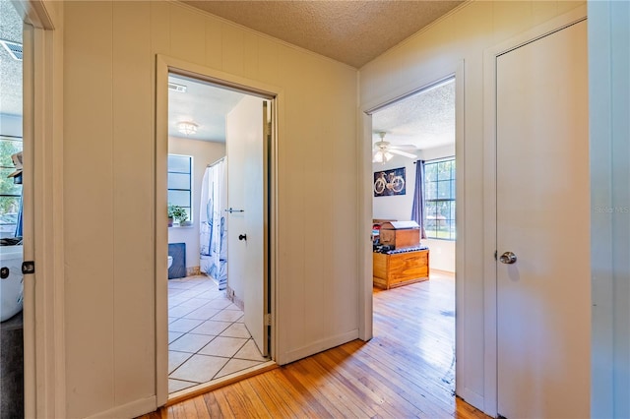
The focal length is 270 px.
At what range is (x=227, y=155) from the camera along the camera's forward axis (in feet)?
10.9

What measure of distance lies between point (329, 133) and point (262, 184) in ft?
2.36

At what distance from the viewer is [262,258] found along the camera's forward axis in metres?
2.13

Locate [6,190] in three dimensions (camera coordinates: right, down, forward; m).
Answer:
(-1.75, -0.11, 1.53)

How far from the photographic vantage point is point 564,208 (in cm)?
129

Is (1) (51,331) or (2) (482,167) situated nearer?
(1) (51,331)

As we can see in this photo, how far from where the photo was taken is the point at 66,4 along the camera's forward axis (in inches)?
53.3

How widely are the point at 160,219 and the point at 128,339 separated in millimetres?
689

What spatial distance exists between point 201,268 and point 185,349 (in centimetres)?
273

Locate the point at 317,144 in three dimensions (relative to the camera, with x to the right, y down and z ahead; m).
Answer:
(0.02, -0.54, 2.21)

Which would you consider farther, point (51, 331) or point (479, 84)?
point (479, 84)

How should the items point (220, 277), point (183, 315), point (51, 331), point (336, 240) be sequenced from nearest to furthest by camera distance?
point (51, 331), point (336, 240), point (183, 315), point (220, 277)

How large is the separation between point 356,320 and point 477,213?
1419mm

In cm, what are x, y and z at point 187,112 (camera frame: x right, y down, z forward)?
(-165, -126, 349)

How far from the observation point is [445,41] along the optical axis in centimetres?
178

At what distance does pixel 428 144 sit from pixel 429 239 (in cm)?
186

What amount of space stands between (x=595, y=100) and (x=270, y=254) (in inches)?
74.5

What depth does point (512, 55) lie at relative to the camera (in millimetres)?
1460

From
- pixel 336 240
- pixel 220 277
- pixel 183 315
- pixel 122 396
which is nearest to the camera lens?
pixel 122 396

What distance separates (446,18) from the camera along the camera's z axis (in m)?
1.77

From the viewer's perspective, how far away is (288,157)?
2.06 m

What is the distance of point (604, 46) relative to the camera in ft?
1.85

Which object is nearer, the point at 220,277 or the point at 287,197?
the point at 287,197
